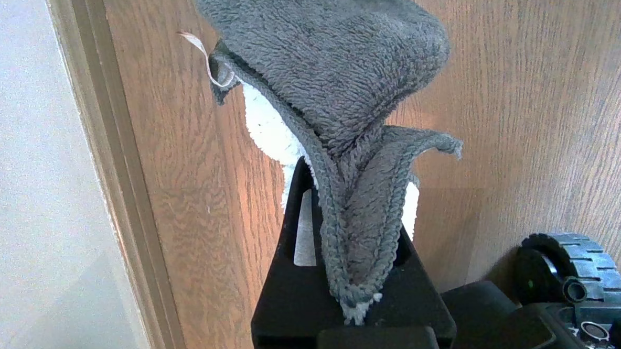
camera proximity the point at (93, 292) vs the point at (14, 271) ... The point at (14, 271)
